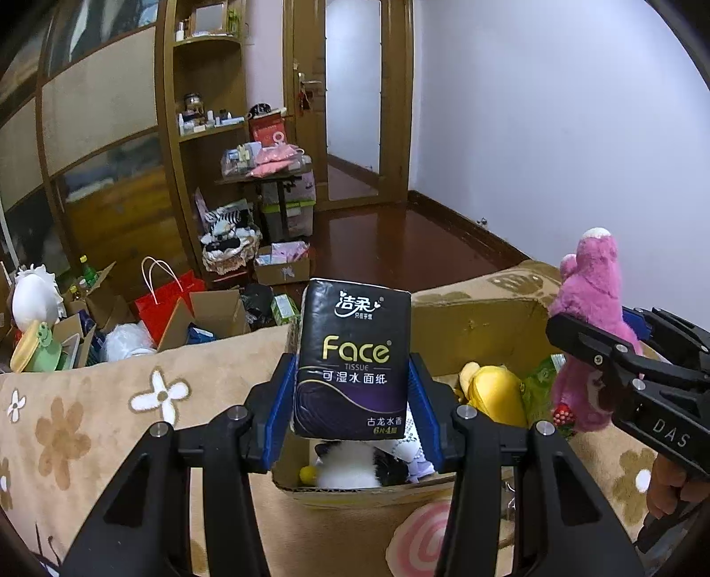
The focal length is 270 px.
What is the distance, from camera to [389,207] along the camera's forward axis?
205.8 centimetres

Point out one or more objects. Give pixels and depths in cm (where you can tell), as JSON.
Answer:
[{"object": "red bag", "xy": [164, 298], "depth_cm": 68.0}, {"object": "bear", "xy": [590, 311]}, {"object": "beige flowered bedspread", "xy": [89, 426]}, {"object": "white plush", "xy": [33, 293]}, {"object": "green packet", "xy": [539, 386], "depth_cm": 18.5}, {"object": "yellow plush", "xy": [493, 391], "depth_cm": 22.1}]

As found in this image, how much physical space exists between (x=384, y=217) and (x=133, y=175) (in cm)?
158.6

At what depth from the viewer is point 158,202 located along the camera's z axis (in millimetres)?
950

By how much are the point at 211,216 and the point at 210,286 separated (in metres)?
0.328

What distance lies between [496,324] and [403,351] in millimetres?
190

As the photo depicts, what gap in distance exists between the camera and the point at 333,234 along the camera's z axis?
5.460 ft

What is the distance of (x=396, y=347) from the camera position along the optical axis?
0.348 feet

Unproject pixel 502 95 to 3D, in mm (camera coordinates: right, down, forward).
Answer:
(804, -1037, 1021)

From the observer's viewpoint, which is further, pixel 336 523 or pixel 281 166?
pixel 281 166

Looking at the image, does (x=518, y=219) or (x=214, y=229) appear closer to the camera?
(x=214, y=229)

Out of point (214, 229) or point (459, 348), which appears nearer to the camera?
point (459, 348)

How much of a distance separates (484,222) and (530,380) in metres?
1.520

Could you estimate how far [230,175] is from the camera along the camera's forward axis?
991mm

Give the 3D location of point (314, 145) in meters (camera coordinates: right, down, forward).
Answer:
(-0.238, -0.938, 1.596)

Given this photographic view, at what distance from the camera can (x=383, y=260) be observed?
142.6 centimetres

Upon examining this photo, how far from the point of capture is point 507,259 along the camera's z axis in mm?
1365

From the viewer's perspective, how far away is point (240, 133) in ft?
3.575
